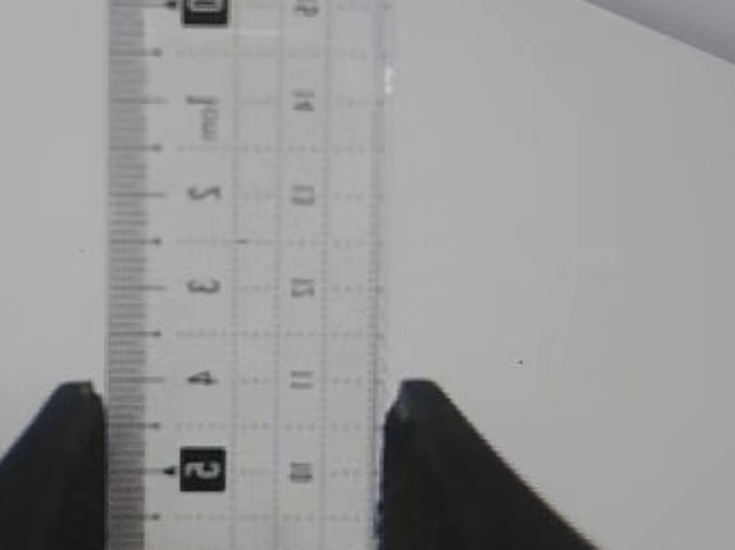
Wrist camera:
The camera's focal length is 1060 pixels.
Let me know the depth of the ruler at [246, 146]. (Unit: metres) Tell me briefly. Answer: Approximately 0.120 m.
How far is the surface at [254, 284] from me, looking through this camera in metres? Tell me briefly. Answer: 0.122 m from the camera.
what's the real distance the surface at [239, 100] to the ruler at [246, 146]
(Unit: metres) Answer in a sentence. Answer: They're about 0.005 m apart.
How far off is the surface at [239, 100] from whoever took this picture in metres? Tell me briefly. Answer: 0.119 m.
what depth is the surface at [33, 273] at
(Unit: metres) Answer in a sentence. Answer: The depth is 0.380 m.
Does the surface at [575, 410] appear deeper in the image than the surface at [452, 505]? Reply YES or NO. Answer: YES
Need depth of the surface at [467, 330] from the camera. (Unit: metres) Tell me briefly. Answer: 0.419 m or so.
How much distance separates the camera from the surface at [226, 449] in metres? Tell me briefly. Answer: 0.124 m from the camera.
